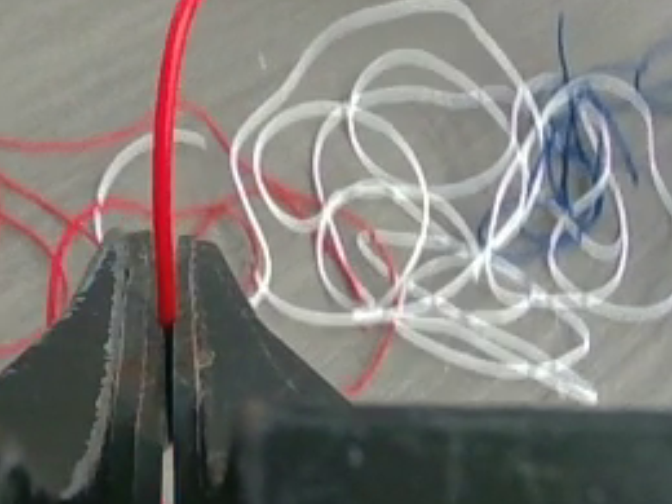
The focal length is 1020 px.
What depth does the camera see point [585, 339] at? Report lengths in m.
0.473
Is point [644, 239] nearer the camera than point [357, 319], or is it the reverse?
point [357, 319]
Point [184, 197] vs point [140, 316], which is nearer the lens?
point [140, 316]
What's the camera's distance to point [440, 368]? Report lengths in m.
0.441
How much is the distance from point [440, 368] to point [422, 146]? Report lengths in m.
0.106
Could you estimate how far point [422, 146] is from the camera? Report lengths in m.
0.482
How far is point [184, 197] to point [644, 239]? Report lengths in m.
0.228
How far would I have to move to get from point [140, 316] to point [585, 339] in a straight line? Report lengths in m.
0.389
